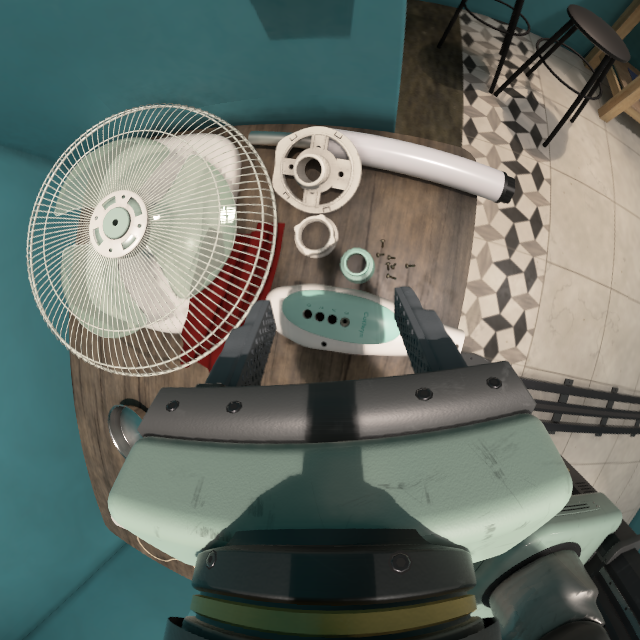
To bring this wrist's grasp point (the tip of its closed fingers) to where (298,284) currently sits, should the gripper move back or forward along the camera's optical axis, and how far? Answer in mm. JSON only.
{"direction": "forward", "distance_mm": 245}

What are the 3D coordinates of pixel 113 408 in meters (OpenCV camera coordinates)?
(-0.423, 0.181, 0.460)

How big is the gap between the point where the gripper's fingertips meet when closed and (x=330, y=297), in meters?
0.207

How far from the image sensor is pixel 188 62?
226mm

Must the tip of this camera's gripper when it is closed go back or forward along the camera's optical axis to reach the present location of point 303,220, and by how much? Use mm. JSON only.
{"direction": "forward", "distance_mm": 218}

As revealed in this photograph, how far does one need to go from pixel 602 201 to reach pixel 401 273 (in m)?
1.518

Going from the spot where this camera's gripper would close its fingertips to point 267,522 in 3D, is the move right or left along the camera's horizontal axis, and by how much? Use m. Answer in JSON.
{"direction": "left", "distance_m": 0.017}

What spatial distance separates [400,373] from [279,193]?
31.6 centimetres

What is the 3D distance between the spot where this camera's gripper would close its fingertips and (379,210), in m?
0.271

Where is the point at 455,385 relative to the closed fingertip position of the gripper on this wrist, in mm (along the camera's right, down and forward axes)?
(28, 24, -95)

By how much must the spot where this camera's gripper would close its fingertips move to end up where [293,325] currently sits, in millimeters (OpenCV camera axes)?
(-43, 14, 221)

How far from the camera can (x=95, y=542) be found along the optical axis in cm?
73.9

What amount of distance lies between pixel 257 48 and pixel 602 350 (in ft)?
5.665

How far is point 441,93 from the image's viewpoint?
3.167ft

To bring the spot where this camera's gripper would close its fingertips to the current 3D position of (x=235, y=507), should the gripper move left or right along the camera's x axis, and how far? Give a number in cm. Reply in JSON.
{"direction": "left", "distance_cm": 2.4}

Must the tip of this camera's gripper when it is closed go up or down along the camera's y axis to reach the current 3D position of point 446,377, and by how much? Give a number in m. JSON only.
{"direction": "down", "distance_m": 0.022}

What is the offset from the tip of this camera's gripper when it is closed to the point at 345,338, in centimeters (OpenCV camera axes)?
(2.5, 3.1, 20.6)

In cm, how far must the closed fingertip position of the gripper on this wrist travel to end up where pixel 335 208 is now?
25.6

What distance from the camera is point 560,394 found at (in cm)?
100.0

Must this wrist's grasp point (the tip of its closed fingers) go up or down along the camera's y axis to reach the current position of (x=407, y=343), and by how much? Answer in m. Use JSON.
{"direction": "down", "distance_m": 0.018}
